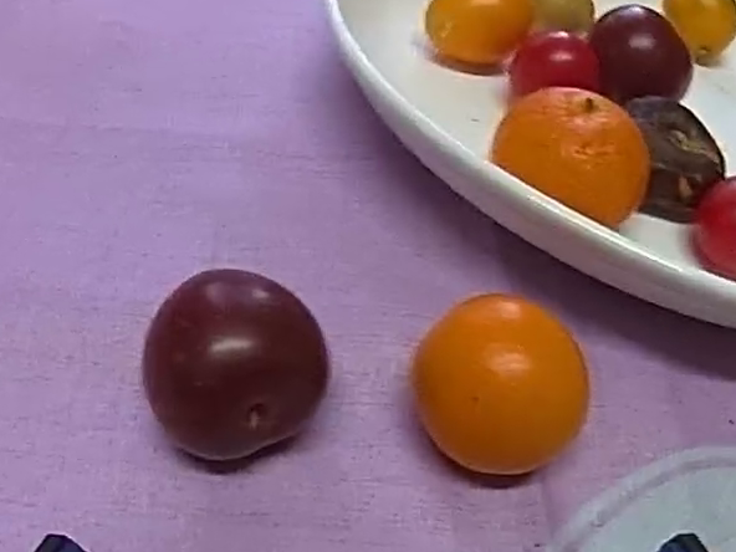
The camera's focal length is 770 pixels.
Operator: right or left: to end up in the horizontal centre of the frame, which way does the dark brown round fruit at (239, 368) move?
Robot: right
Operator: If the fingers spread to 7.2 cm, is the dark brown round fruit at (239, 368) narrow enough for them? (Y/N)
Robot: Y.
